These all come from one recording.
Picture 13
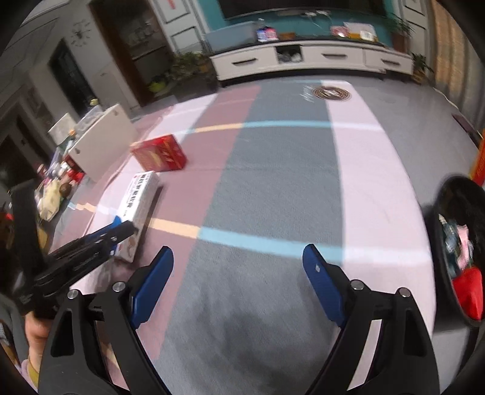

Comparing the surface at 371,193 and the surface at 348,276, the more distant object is the surface at 371,193.
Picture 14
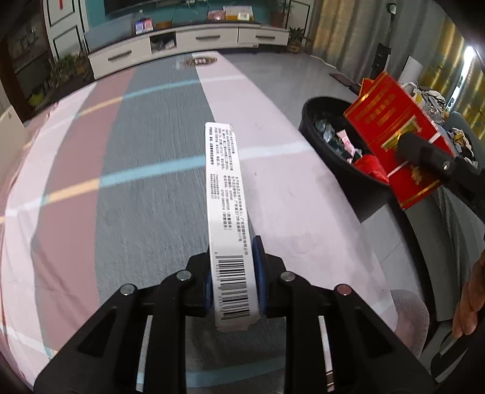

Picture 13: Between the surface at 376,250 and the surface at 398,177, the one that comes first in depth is the surface at 376,250.
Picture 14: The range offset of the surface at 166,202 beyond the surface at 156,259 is 2.8 cm.
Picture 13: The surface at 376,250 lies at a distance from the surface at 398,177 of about 10.7 cm.
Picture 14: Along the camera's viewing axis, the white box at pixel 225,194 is 10.4 cm out.
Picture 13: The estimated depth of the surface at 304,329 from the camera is 11.7 cm.
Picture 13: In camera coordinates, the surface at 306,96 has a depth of 32.8 cm.
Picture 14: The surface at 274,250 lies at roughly 14.8 cm from the camera.
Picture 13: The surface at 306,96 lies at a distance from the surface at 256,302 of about 37.1 cm.
